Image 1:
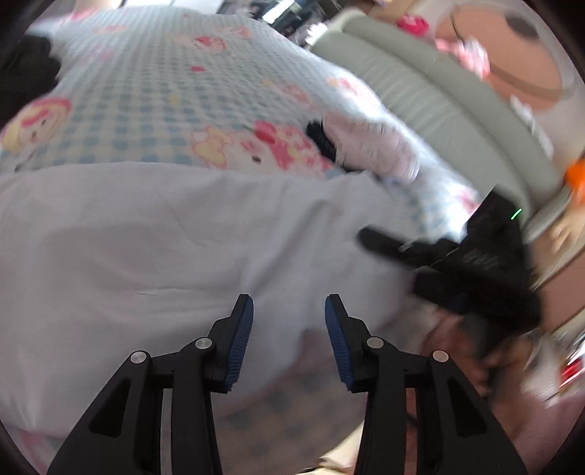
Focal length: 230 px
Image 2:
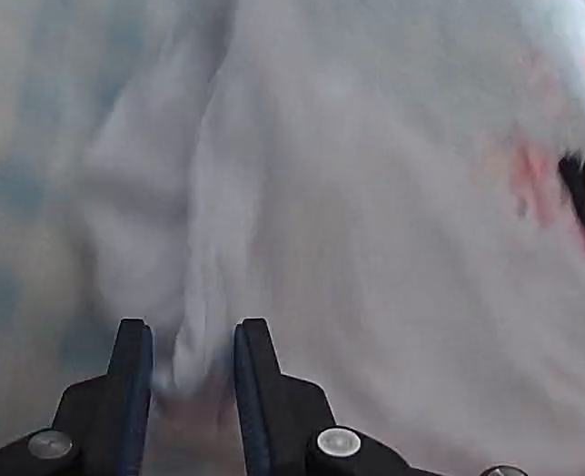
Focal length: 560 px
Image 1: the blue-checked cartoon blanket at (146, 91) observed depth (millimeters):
217
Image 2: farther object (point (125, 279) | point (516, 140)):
point (516, 140)
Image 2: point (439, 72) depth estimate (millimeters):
399
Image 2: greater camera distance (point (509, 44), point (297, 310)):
point (509, 44)
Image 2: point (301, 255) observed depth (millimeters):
177
